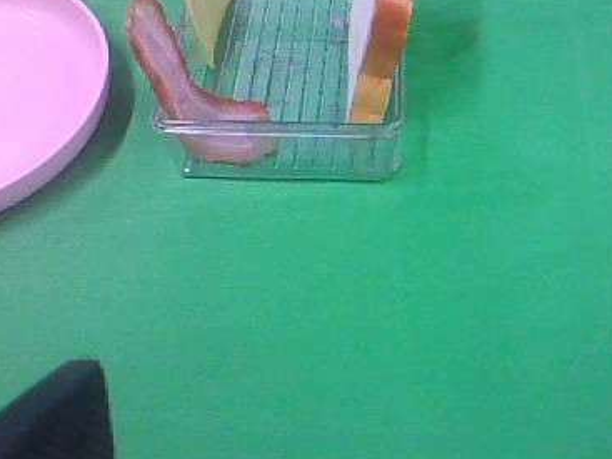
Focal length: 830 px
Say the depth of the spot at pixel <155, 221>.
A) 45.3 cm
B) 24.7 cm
A) 45.3 cm
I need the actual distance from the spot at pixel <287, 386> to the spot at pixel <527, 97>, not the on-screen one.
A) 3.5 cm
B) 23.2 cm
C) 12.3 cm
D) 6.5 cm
B) 23.2 cm
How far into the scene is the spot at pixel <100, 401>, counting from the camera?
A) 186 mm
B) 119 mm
B) 119 mm
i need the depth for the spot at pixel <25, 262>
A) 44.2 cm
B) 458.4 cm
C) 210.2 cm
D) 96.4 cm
A) 44.2 cm
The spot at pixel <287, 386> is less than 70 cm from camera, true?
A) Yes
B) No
A) Yes
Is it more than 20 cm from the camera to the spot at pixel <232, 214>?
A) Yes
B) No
A) Yes
